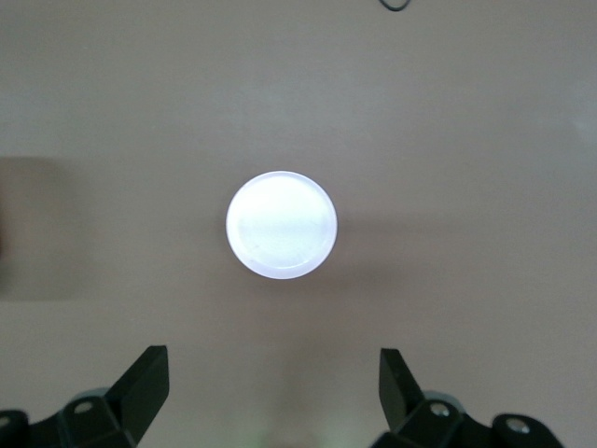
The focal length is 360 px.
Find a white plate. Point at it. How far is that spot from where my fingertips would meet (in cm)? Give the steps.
Where the fingertips would meet: pixel (277, 356), depth ≈ 16.4 cm
White plate: pixel (282, 225), depth ≈ 62.3 cm
Ahead = object depth - fingertip depth = 62.3 - 16.4 = 45.9 cm
Right of the fingertips ≈ -2.1 cm
Down from the fingertips ≈ -6.0 cm
Straight-line distance = √(ahead² + right² + down²) = √(45.9² + (-2.1)² + (-6.0)²) = 46.3 cm
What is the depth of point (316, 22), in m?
0.570
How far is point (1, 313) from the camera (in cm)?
66.2
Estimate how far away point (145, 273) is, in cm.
64.6
